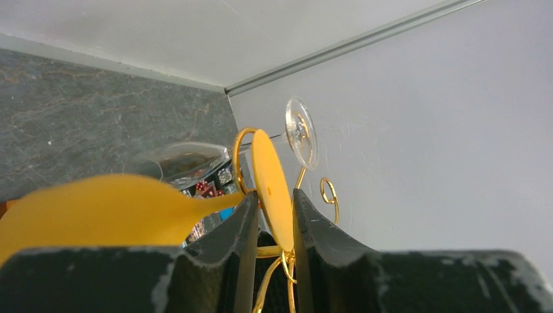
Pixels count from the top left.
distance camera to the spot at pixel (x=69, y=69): 0.430 m
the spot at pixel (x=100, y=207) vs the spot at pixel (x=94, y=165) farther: the spot at pixel (x=94, y=165)
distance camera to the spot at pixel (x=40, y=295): 0.031 m
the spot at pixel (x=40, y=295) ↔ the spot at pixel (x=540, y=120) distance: 0.917 m
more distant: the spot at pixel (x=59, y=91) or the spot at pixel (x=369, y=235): the spot at pixel (x=369, y=235)
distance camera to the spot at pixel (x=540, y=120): 0.670 m
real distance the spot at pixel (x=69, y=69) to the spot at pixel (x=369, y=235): 0.796 m
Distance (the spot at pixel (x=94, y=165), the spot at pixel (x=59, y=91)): 0.118 m
